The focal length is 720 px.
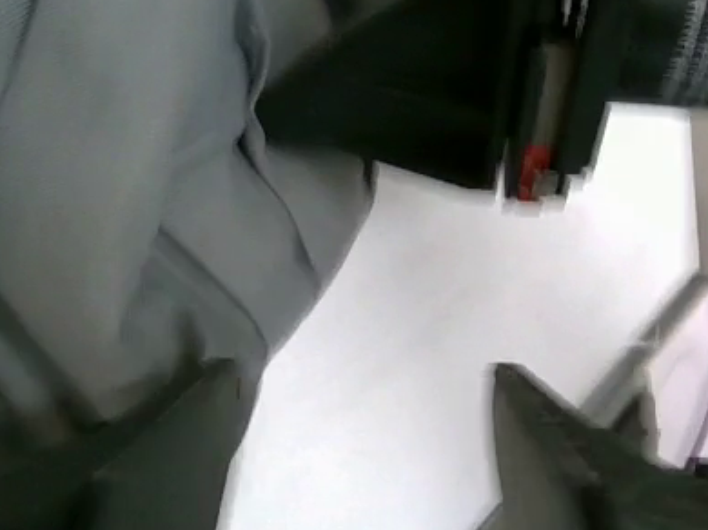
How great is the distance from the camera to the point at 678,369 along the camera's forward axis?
681 millimetres

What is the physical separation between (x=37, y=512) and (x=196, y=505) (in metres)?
0.05

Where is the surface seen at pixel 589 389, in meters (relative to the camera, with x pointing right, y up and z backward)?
(0.186, -0.098, -0.550)

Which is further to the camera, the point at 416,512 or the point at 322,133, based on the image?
the point at 416,512

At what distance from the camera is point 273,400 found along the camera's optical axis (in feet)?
1.05

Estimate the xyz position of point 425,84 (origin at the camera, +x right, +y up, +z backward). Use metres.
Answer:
(0.022, 0.055, -0.219)

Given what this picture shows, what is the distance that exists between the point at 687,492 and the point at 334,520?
0.983 ft

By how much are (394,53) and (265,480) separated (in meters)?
0.20

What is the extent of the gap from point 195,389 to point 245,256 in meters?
0.12

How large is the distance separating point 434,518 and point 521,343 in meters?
0.13

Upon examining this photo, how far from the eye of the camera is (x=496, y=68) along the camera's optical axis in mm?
209

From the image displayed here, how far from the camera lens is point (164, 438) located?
0.339ft

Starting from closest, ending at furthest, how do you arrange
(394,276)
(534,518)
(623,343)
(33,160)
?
(534,518) < (33,160) < (394,276) < (623,343)

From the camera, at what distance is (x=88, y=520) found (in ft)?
0.24

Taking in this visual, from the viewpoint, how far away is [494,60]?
20.8 cm

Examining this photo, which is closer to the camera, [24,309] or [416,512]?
[24,309]

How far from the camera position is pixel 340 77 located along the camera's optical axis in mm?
227

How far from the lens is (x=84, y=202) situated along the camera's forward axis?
0.607ft

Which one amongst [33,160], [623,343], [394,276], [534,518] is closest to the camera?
[534,518]

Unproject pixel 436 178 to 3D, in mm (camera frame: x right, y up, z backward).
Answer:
(27, 28, -231)

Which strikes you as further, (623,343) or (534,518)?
(623,343)

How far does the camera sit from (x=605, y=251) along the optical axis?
21.29 inches

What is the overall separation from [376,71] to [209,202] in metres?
0.07
